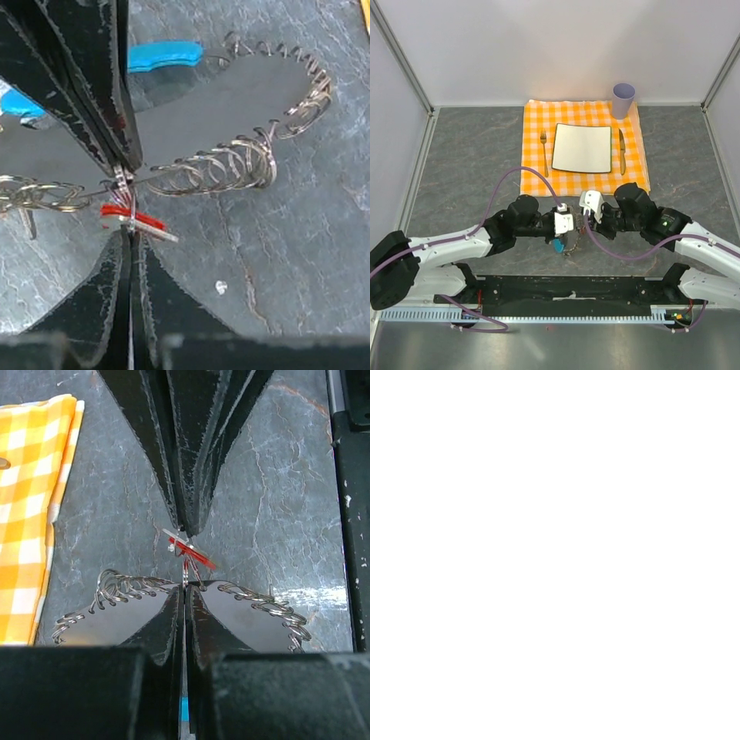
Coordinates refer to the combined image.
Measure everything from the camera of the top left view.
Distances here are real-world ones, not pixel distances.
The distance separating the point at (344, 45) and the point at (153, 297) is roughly 256 mm.
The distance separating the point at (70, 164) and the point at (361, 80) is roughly 203 mm.
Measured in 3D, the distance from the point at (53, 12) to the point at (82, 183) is 75 mm.
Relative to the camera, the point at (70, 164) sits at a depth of 177 mm.
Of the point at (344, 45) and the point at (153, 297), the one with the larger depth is the point at (344, 45).
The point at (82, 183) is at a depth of 169 mm.
